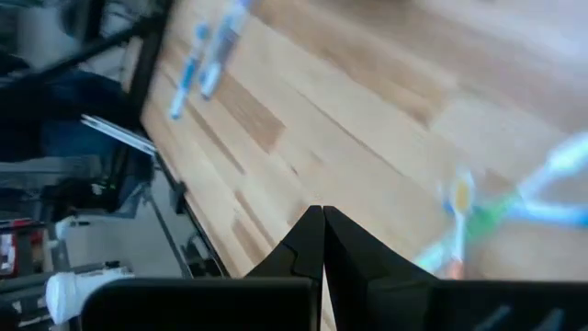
1. For this photo, is point (279,211) or point (352,265) closer to the camera?
point (352,265)
2. What's the length of the vector from point (272,230) to point (259,183)?
around 2.5 inches
3. Would you say point (259,183) or point (107,275) is farther from the camera?
point (107,275)
4. depth check: point (488,145) beyond point (272,230)? Yes or no?
no
5. How far apart are point (107,275) and point (186,191) in real space, point to point?
around 114.3 inches
6. Work out how far point (186,191) is from the camera's viewpoint.
around 20.7 inches
